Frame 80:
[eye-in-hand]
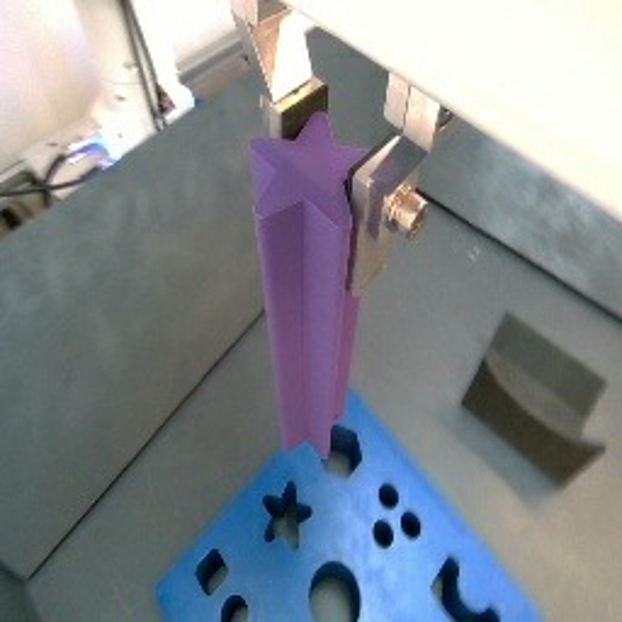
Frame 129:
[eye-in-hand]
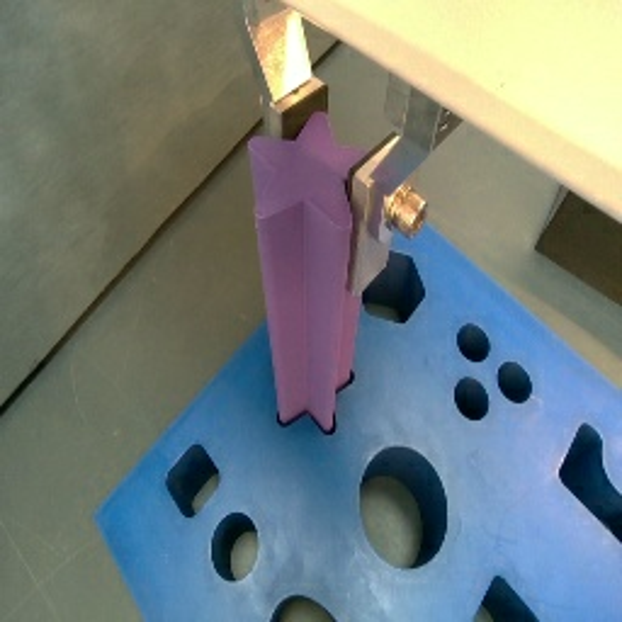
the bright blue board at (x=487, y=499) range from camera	186 mm
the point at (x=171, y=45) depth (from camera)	306 mm
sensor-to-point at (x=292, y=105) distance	133 mm
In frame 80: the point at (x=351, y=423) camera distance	384 mm
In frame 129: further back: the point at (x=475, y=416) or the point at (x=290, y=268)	the point at (x=475, y=416)
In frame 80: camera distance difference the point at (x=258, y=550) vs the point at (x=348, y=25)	244 mm
